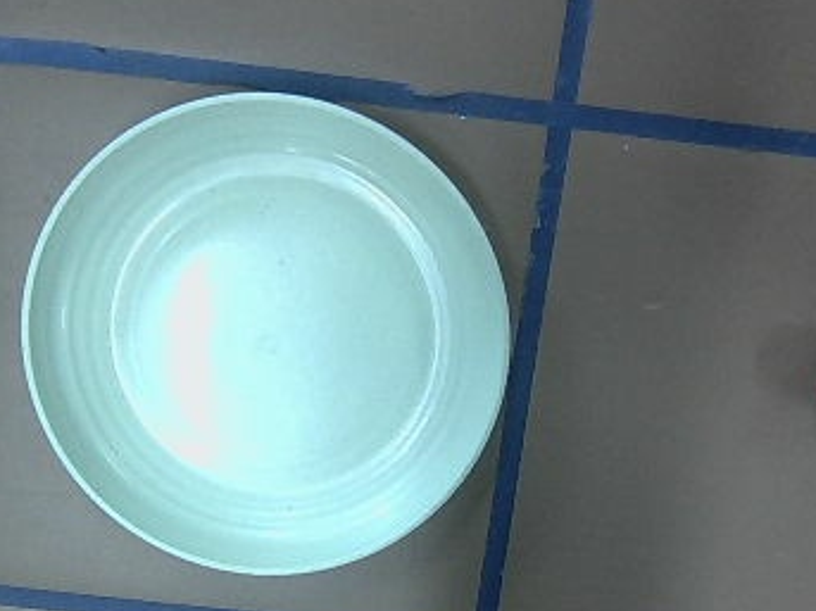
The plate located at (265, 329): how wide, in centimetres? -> 20 cm.
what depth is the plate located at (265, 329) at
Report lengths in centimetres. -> 46 cm.
